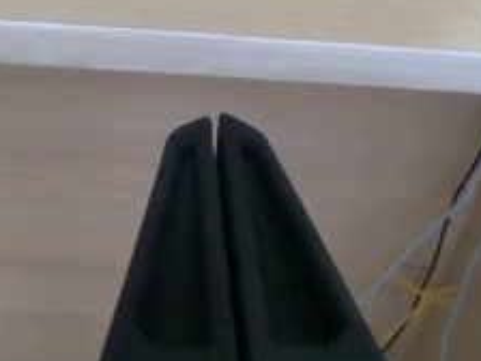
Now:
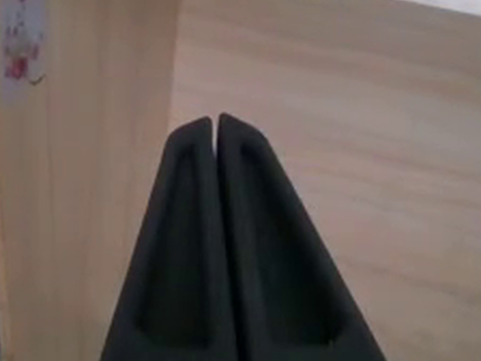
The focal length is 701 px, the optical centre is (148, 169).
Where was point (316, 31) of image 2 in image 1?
hidden
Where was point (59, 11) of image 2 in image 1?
out of view
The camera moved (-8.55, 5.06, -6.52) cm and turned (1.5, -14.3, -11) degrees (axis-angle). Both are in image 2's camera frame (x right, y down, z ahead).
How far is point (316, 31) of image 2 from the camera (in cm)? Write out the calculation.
Match in image 1: hidden, so can't triangulate
Depth by eye ~ 83.7 cm
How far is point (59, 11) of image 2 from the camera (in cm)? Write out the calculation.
Match in image 1: out of view, so can't triangulate
Depth by eye ~ 53.8 cm
